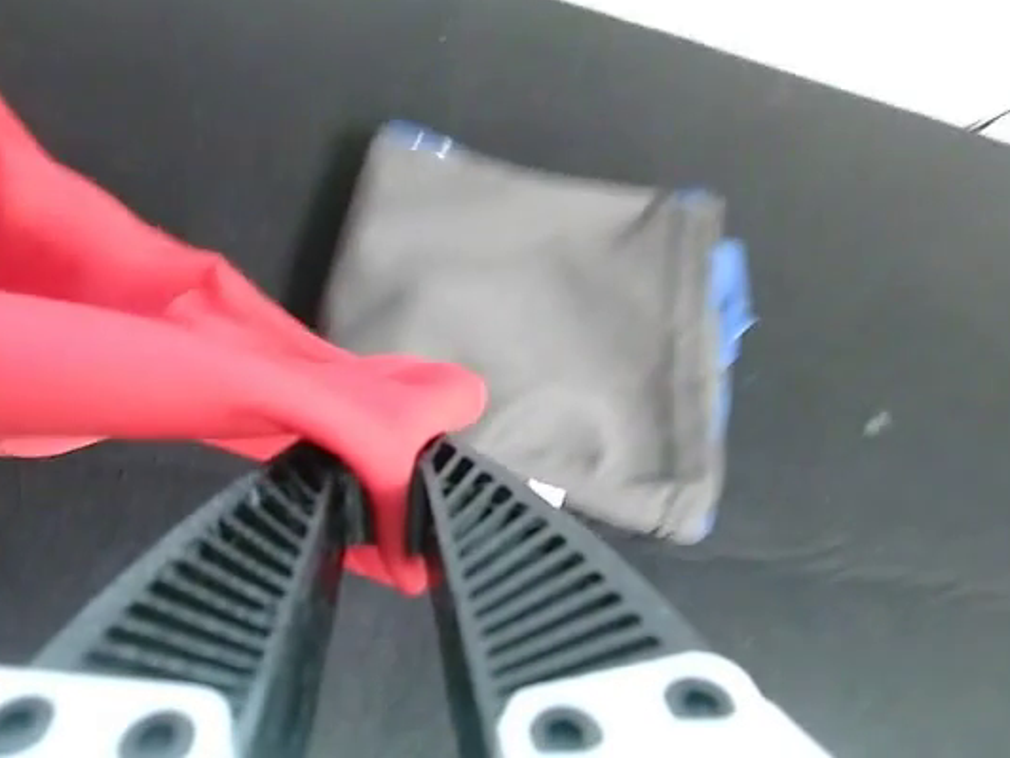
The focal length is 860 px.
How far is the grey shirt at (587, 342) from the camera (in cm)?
38.3
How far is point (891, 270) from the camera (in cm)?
48.4
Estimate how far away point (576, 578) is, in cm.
9.3
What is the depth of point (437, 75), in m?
0.447
